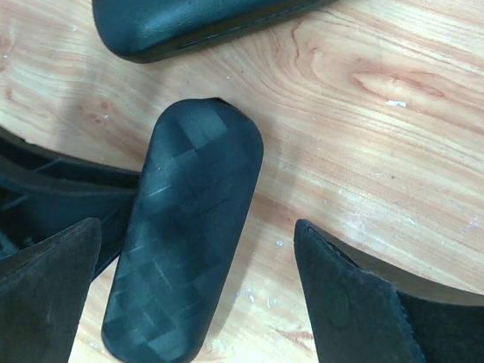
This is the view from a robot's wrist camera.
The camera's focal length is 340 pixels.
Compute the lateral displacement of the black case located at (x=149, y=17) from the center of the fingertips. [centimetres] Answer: 2.6cm left.
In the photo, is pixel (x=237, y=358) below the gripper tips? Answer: Yes.
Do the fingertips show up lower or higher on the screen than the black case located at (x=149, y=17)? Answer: Lower.
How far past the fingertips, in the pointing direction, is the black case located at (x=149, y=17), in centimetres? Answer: 10.5cm.
